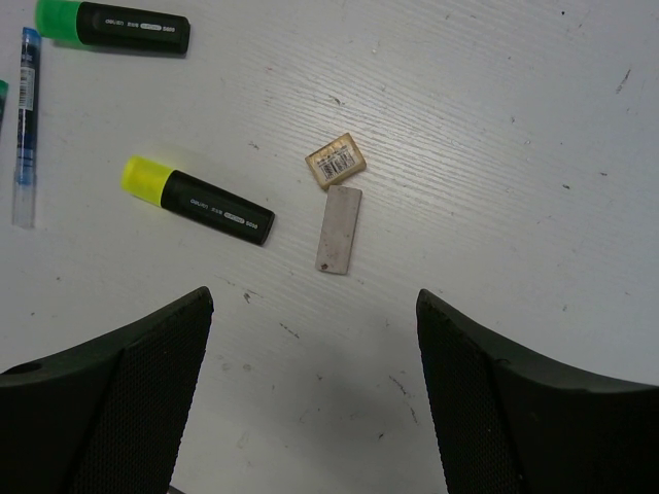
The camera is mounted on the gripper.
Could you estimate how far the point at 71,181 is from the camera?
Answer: 11.5 inches.
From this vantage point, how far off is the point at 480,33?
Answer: The point at 480,33 sits about 9.7 inches away.
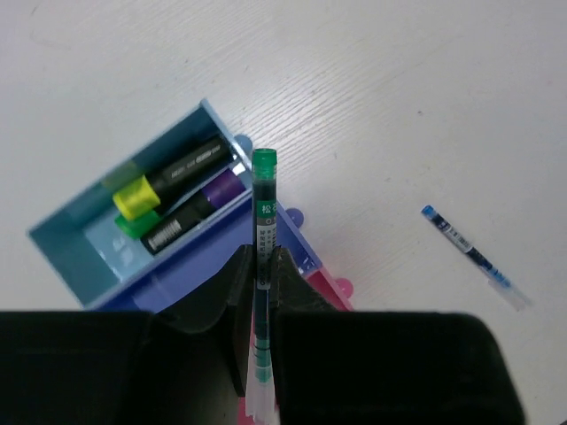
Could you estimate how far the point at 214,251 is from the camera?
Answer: 12.9 inches.
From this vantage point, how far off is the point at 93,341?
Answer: The point at 93,341 sits about 1.3 inches away.
